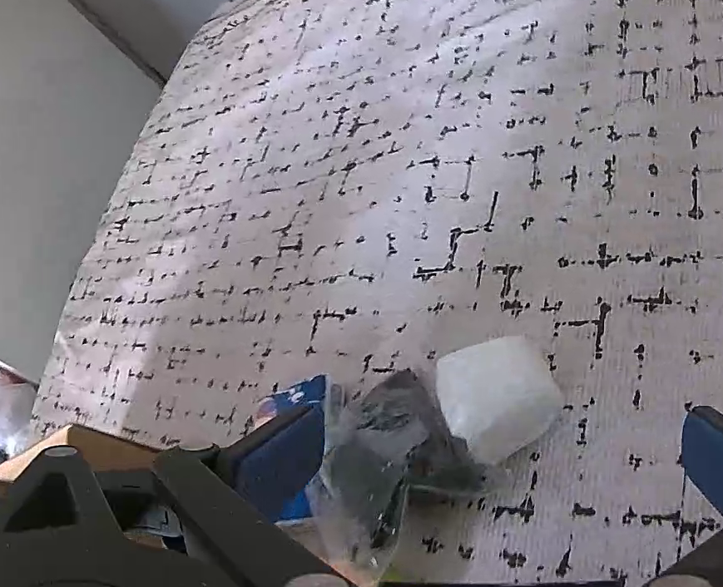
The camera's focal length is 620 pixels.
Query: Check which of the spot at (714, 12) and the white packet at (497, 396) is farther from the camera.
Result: The spot at (714, 12).
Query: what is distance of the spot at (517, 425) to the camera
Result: 8.5 inches.
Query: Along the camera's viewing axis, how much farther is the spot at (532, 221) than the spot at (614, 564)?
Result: 3.3 inches.
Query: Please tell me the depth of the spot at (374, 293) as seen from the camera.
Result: 12.5 inches.
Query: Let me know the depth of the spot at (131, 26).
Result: 59.6 inches.
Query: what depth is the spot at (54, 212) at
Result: 56.9 inches.
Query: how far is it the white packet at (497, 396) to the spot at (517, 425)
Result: 0.5 inches.
